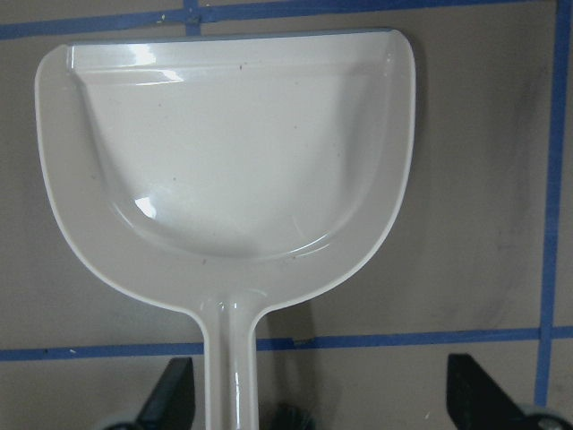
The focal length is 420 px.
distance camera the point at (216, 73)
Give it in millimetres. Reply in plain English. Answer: 277 millimetres, roughly.
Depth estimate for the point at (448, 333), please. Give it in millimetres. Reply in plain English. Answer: About 312 millimetres from the camera.
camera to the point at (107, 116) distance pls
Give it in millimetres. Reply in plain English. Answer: The depth is 283 millimetres.
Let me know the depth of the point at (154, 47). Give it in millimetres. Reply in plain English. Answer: It's roughly 273 millimetres from the lens.
